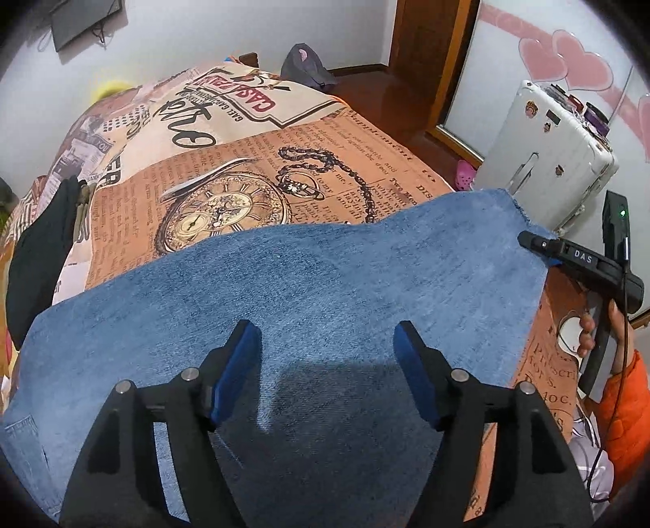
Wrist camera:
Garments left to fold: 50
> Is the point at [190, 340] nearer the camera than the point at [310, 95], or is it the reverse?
the point at [190, 340]
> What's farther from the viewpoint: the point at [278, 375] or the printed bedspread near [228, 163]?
the printed bedspread near [228, 163]
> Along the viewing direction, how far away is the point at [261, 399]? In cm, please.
10.5 centimetres
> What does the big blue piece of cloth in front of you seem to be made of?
Denim
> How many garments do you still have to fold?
I still have 50 garments to fold.
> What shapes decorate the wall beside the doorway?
Pink hearts and a pink band decorate the wall there.
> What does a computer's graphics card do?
It processes and produces the images shown on the display.
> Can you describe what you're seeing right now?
A blue garment is spread over a bed with a printed cover, with black gripper jaws in front and a person's hand holding a black device on the right.
